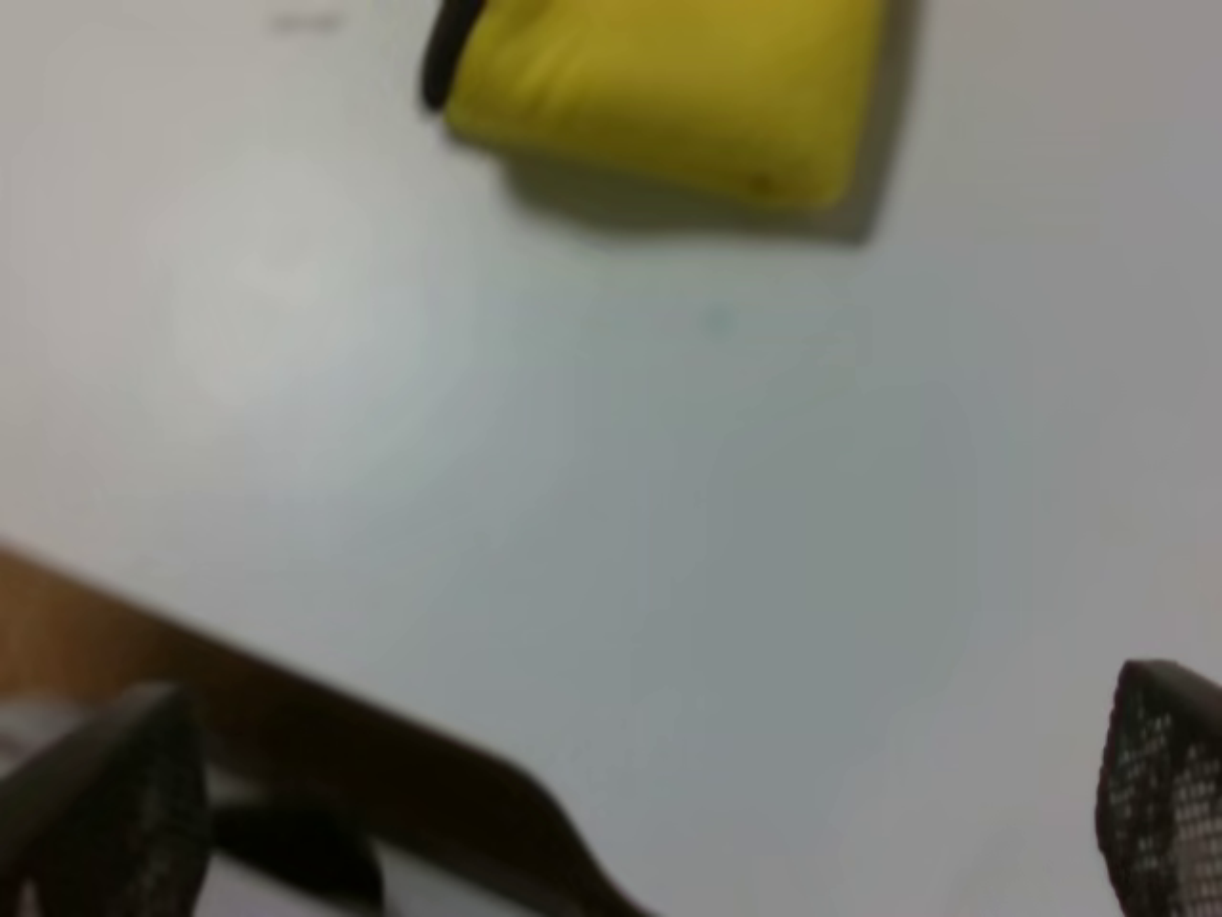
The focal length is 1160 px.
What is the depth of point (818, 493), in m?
0.387
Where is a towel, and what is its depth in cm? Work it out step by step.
Position in the image: (669, 86)
Edge pixels: (424, 105), (869, 105)
Apparent span = 869 - 424 = 445 px
Real span ≈ 15.9 cm
Distance from the camera = focal length × real span / apparent span = 1160 × 15.9 / 445 = 41.4 cm
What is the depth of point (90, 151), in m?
0.446
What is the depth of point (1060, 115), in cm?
40.0
